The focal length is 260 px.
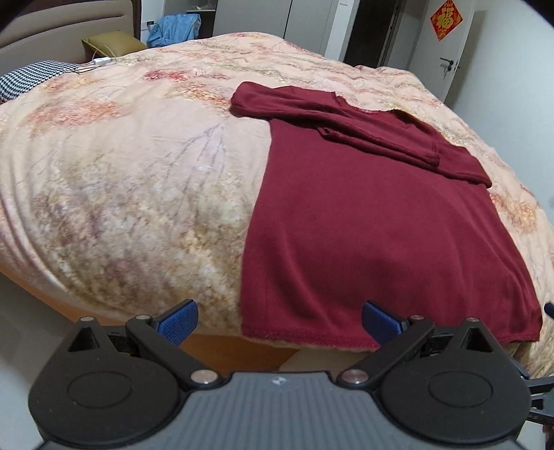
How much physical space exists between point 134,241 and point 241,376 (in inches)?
7.57

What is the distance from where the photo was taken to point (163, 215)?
21.5 centimetres

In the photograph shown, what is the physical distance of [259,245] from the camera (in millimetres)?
202

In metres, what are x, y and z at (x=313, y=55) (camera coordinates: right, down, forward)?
(0.200, -1.139, 1.281)

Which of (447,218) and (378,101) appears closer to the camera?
(447,218)

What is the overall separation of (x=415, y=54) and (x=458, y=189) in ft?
9.768

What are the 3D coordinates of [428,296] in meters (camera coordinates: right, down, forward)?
(0.137, 0.052, 0.208)

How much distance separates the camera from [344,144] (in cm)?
32.8

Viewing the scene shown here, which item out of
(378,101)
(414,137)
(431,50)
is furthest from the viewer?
(431,50)

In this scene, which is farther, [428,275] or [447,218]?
[447,218]

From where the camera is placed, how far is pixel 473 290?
0.213m

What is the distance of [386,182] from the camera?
28.5 cm

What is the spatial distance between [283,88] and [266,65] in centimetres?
37.2

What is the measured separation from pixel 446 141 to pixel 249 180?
500 millimetres

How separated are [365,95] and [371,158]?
0.486m

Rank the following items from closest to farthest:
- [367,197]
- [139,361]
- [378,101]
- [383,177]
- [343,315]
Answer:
1. [139,361]
2. [343,315]
3. [367,197]
4. [383,177]
5. [378,101]

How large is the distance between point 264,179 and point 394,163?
197 millimetres

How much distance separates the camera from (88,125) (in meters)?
0.267

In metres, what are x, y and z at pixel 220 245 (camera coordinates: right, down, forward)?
(-0.051, 0.005, 0.214)

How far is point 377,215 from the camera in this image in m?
0.241

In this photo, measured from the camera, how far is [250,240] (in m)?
0.203

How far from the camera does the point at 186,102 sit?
0.338 m
